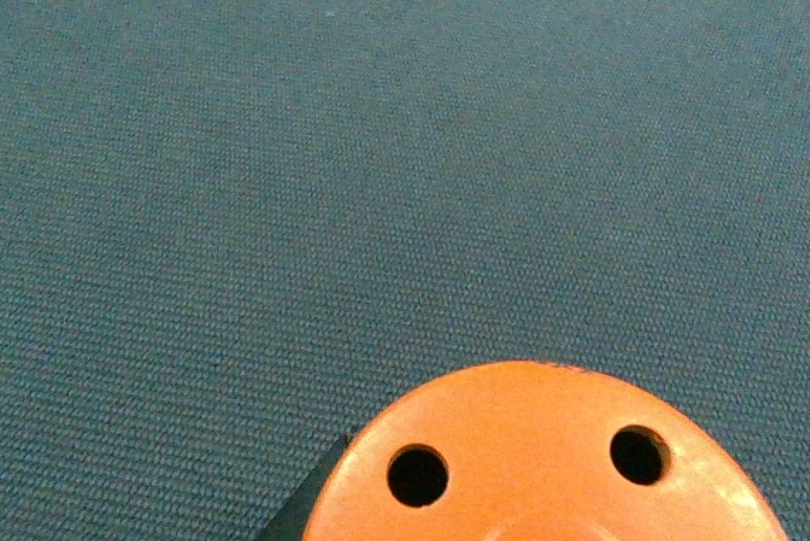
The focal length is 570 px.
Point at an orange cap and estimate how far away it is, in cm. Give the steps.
Position in the image: (525, 504)
Edge pixels: (315, 506), (768, 506)
Size in the image = 768 - 315 = 453 px
Actual size ≈ 5.4 cm
Distance = focal length * actual size / size in the image = 570 * 5.4 / 453 = 6.8 cm
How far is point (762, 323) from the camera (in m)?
0.16
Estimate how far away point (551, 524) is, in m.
0.07
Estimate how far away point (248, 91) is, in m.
0.20
